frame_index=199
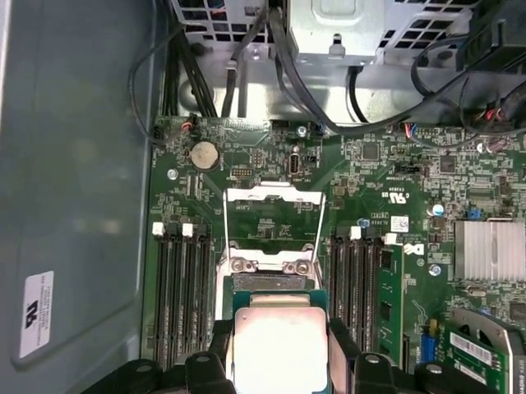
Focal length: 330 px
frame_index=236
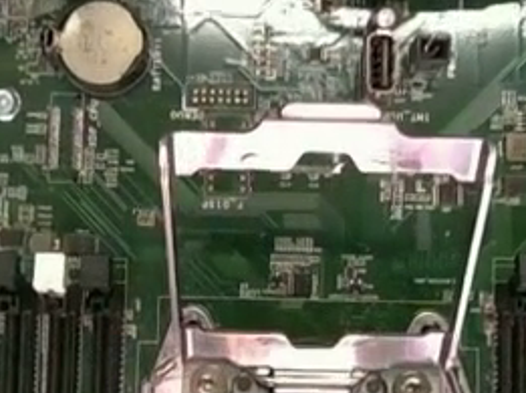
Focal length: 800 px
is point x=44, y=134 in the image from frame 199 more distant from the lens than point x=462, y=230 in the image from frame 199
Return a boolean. False
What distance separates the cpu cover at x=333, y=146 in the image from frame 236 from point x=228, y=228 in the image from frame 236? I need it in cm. 5.3
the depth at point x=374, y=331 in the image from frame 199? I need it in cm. 22.8
